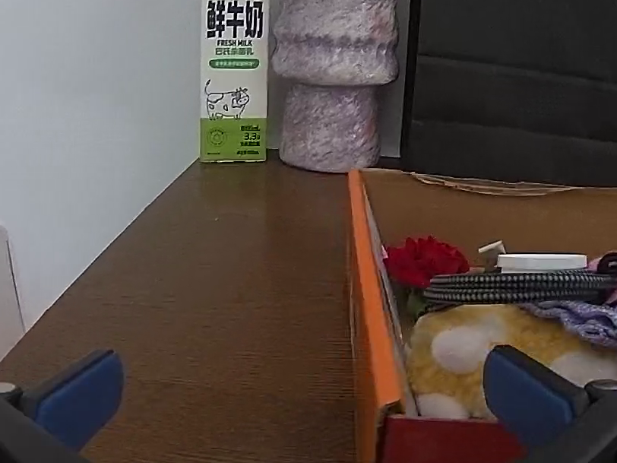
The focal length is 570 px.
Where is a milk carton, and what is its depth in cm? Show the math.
Pixel: (234, 18)
Edges: (201, 53), (267, 56)
Span in pixels = sqrt((267 - 201)^2 + (56 - 53)^2) = 66 px
Actual span: about 6.9 cm
Distance = focal length * actual span / span in pixels = 570 * 6.9 / 66 = 59.6 cm
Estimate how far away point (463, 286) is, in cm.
21.5
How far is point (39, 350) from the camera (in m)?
0.273
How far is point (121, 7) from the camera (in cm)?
66.2
